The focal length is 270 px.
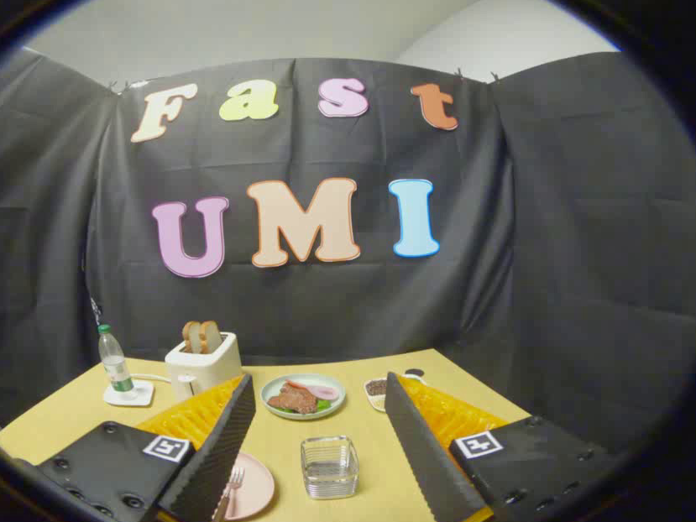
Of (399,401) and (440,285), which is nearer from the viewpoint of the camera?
(399,401)

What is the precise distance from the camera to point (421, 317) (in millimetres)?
918

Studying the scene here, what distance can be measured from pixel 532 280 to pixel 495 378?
17.08 inches

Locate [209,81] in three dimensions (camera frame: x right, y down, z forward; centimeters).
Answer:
(-55.7, -88.6, 80.8)

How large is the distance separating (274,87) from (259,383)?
119.9 cm

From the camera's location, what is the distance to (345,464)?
1.040ft

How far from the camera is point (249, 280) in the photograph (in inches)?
34.84

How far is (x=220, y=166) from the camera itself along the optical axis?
0.836m

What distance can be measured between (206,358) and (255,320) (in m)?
0.406

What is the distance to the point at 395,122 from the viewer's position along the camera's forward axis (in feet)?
3.006

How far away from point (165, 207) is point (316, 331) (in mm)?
742

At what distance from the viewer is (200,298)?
2.794ft

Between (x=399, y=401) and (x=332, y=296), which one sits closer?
(x=399, y=401)

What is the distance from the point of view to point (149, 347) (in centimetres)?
79.8

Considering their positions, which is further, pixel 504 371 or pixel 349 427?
pixel 504 371

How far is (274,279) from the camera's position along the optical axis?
0.899m

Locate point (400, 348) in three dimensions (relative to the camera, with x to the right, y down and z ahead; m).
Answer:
(0.190, 0.355, 0.922)

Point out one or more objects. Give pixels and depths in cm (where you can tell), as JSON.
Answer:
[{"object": "table", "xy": [369, 511]}, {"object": "toaster", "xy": [203, 363], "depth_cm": 46.2}, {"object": "wire holder", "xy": [328, 467]}, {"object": "food dish", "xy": [303, 396], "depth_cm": 54.5}, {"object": "pink plate", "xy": [254, 486]}, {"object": "bottle", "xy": [116, 361], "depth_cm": 43.2}]
